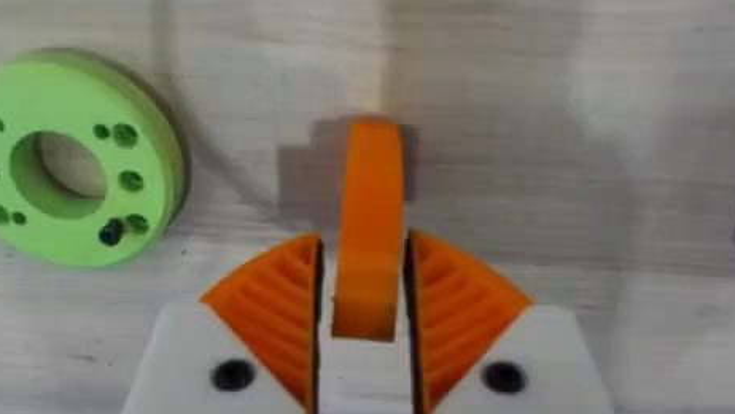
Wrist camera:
> how far the surface at (605,129) from the surface at (692,355)
Use m.
0.133 m
> how far the surface at (657,298) from the surface at (563,150)
Use m.
0.091 m
> how far the surface at (237,91) from the surface at (185,121)
Use m.
0.026 m
